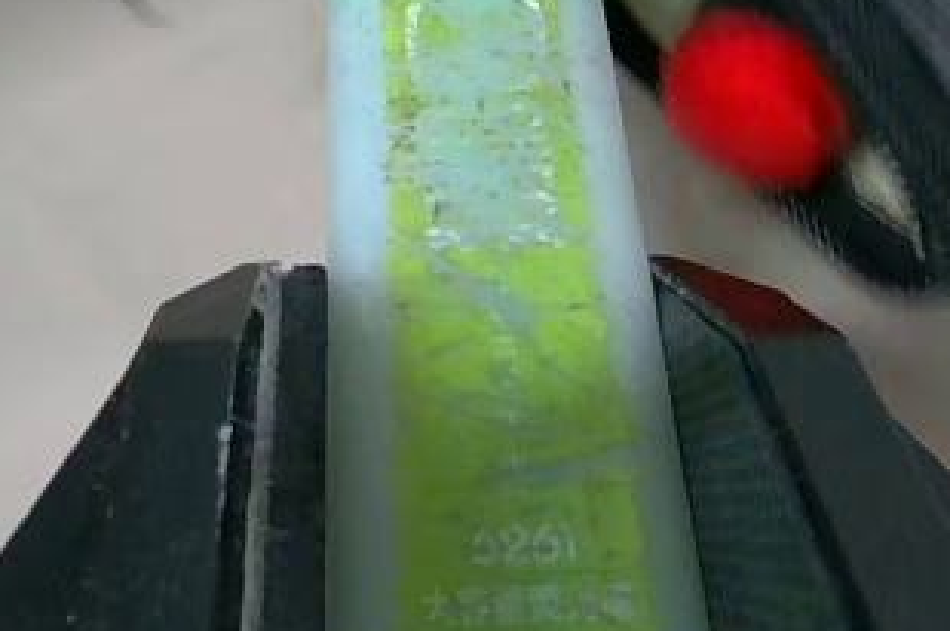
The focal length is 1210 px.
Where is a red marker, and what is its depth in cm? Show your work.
Position in the image: (746, 99)
Endpoints: (687, 31), (825, 169)
Size in the image = √((825 − 687)² + (169 − 31)²) = 195 px
Physical size ≈ 1.9 cm
Distance from the camera = focal length × physical size / size in the image = 1210 × 1.9 / 195 = 11.8 cm
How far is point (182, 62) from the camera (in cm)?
19.1
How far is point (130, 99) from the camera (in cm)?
19.1
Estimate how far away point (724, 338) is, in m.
0.08
